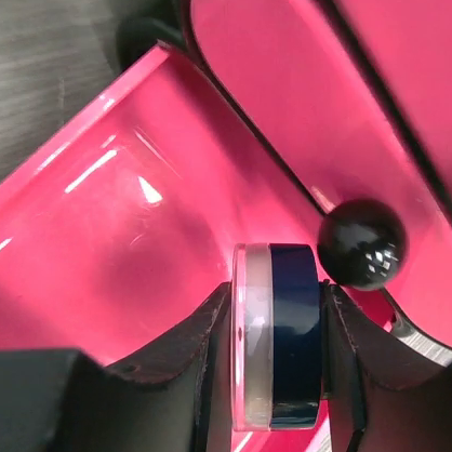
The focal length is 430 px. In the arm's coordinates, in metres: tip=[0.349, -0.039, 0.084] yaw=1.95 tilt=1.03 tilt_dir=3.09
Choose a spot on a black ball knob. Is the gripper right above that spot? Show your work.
Black ball knob: at (361, 239)
Where the gripper would land: (202, 283)
Gap right in the picture ≈ 0.010 m
Gap up in the picture ≈ 0.020 m
Picture right, in the arm's axes = (cos(yaw), sin(yaw)) = (cos(1.95), sin(1.95)) = (-0.370, 0.929)
Picture up, in the arm's axes = (-sin(yaw), cos(yaw)) = (-0.929, -0.370)
Move = gap right × picture right + gap up × picture up = 0.010 × (-0.370, 0.929) + 0.020 × (-0.929, -0.370) = (-0.022, 0.002) m
Target = tip + move = (0.349, -0.039) + (-0.022, 0.002) = (0.327, -0.037) m
Distance to move = √((-0.022)² + 0.002²) = 0.022 m
Lined up (within 0.02 m)? 0.022 ≥ 0.02, so no
